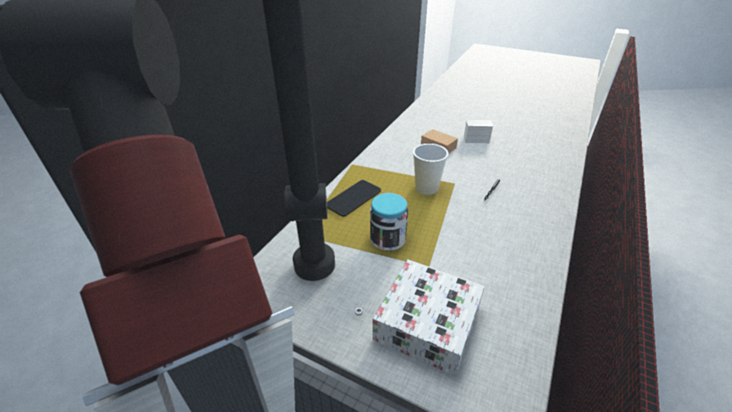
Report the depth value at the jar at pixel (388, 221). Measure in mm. 819
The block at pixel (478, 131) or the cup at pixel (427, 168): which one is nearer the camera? cup
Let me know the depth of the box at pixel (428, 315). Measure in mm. 664
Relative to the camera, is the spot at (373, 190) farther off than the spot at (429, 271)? Yes.
